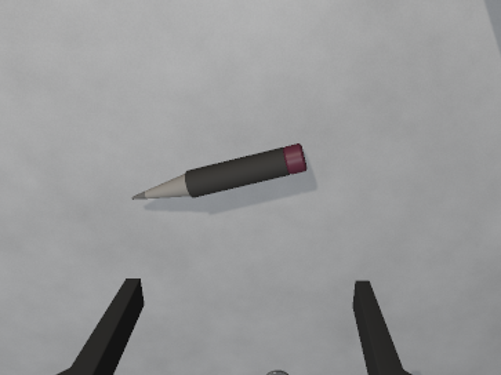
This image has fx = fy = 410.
The three-part move needed to put the fingertips on the marker is 1.4 centimeters to the left, 0.9 centimeters up and 8.3 centimeters forward.
